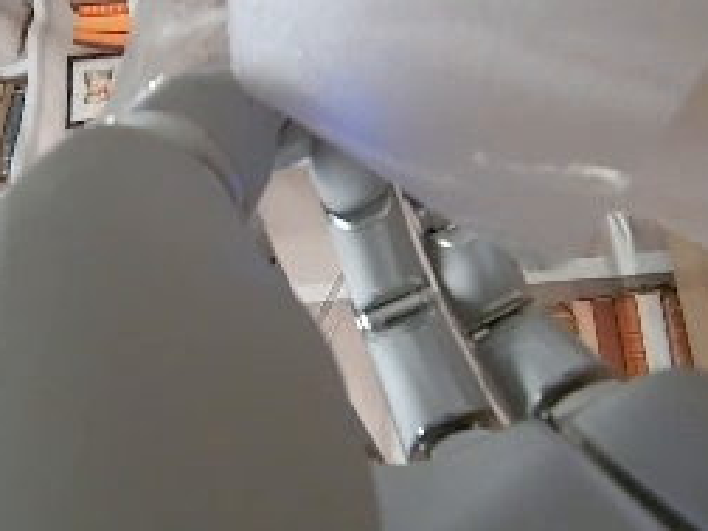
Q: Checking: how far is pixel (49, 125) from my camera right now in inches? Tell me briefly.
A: The camera is 30.6 inches from pixel (49, 125).
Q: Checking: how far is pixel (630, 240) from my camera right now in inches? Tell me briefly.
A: The camera is 24.0 inches from pixel (630, 240).
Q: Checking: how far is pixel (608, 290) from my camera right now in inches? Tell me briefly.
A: The camera is 23.5 inches from pixel (608, 290).
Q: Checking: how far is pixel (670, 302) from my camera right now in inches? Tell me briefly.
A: The camera is 23.0 inches from pixel (670, 302).
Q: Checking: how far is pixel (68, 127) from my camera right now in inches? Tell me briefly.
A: The camera is 30.3 inches from pixel (68, 127).
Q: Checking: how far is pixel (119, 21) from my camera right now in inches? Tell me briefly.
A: The camera is 32.6 inches from pixel (119, 21).
